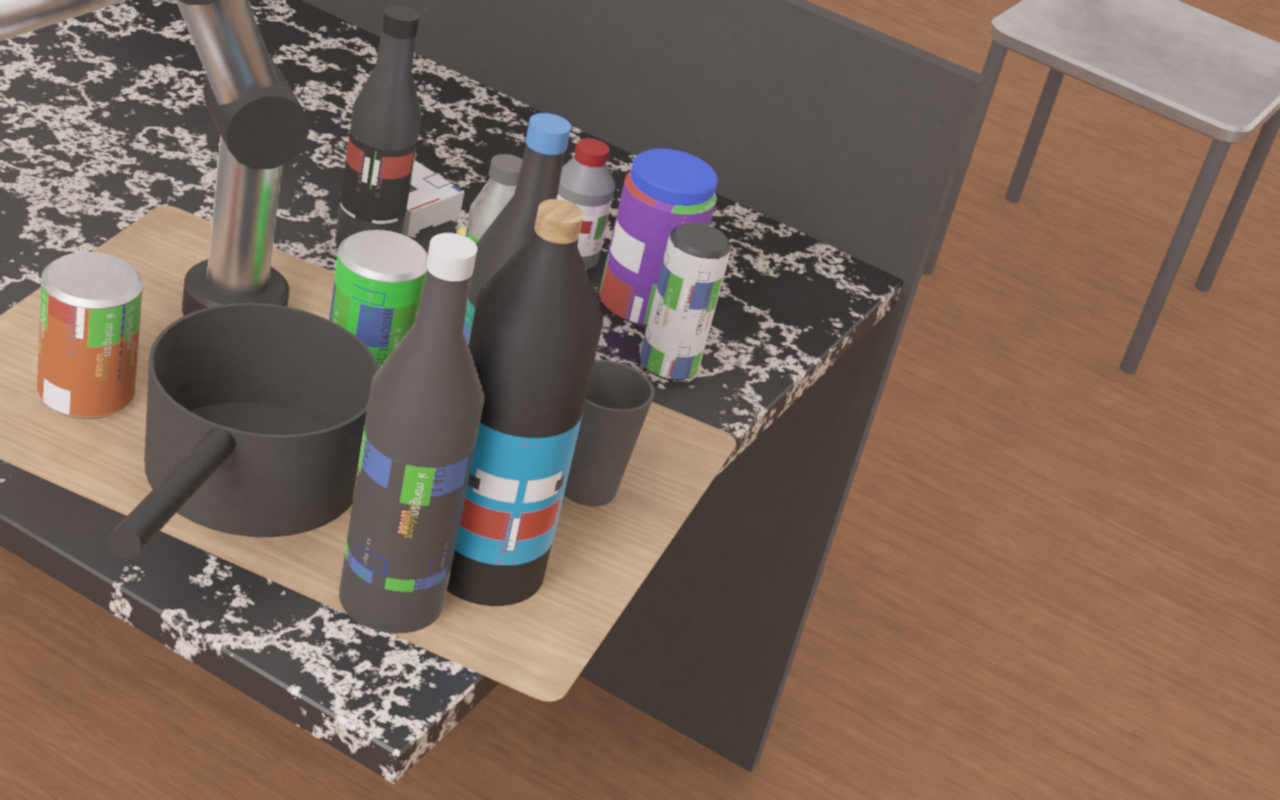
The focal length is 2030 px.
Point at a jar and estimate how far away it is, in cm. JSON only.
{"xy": [648, 226], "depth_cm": 176.6}
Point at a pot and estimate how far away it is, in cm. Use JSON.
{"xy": [252, 393], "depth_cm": 160.7}
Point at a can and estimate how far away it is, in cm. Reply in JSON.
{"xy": [378, 288], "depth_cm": 161.0}
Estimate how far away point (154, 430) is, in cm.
147.7
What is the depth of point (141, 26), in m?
2.10
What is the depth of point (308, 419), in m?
1.61
